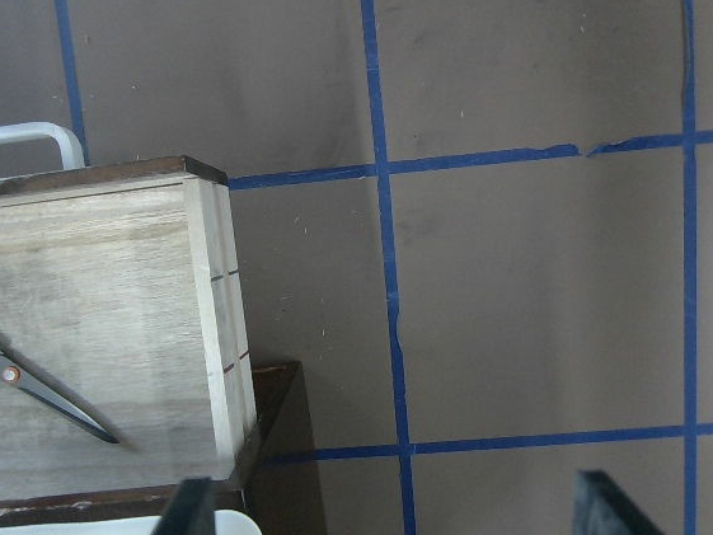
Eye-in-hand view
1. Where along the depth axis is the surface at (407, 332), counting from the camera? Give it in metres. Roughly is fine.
That's 0.49 m.
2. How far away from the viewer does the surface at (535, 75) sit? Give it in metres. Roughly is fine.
Its depth is about 0.45 m.
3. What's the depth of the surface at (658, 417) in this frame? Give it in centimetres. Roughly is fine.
Somewhere near 49 cm.
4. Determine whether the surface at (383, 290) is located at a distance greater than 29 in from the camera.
Nope
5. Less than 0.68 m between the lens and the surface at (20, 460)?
Yep
